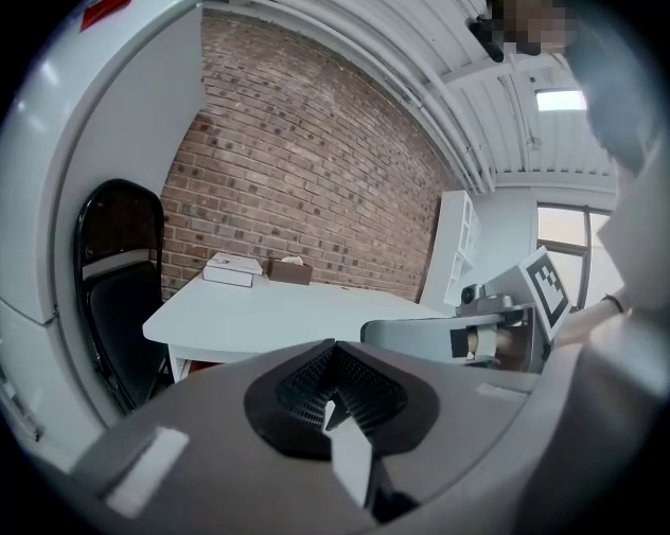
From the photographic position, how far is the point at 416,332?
0.329ft

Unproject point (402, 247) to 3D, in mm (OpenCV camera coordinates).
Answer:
(607, -181, 1376)

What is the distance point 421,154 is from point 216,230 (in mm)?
1912

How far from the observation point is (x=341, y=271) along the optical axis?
3.546 ft

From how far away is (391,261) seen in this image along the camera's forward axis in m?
1.333

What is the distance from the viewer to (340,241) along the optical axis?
1.029m

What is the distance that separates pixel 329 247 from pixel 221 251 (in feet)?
1.995

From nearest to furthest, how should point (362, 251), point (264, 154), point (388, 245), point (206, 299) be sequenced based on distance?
1. point (206, 299)
2. point (264, 154)
3. point (362, 251)
4. point (388, 245)

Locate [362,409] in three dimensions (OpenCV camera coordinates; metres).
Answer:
(0.016, 0.085, 0.077)

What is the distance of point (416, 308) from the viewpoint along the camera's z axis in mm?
935

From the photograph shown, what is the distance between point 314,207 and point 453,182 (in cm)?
220.1

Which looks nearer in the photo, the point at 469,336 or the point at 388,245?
the point at 469,336

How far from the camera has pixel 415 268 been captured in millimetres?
1552

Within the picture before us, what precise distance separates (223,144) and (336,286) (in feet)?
3.354

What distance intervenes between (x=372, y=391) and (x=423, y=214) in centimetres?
177.9

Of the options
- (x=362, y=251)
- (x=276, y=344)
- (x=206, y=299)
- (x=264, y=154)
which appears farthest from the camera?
(x=362, y=251)

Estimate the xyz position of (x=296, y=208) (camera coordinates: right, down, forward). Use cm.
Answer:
(-21.4, -32.9, 84.1)

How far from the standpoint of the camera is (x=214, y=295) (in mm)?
384

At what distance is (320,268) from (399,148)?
1.257m

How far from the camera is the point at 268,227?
0.787 m

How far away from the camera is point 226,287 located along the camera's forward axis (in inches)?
18.33

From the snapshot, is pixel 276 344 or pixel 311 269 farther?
pixel 311 269

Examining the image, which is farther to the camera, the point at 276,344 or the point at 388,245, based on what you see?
the point at 388,245
